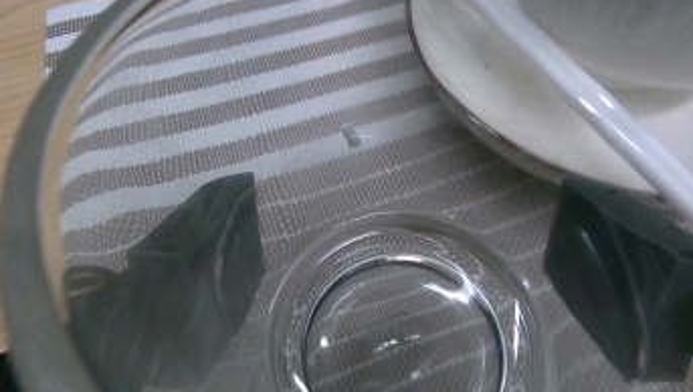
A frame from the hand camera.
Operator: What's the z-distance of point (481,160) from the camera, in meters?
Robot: 0.170
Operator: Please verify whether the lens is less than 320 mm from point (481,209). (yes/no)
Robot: yes
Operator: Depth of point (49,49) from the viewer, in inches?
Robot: 8.4
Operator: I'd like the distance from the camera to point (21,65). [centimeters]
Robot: 21.1
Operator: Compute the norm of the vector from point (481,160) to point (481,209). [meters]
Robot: 0.021
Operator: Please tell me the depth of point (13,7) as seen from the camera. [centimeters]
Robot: 23.5
